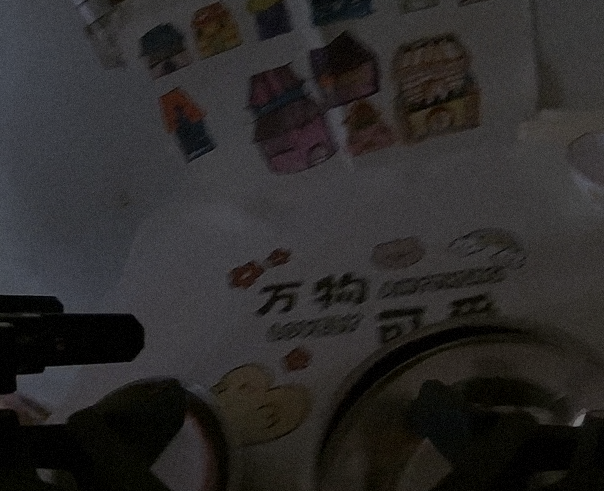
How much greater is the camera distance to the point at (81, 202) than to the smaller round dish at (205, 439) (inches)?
by 11.7 inches

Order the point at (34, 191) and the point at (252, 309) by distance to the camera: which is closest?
Going with the point at (252, 309).

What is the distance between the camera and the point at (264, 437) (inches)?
It's roughly 9.9 inches from the lens.

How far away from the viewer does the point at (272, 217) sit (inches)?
That's 16.6 inches.

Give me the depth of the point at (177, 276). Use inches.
I'd say 15.8 inches.

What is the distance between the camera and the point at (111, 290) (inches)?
Looks like 23.5 inches.

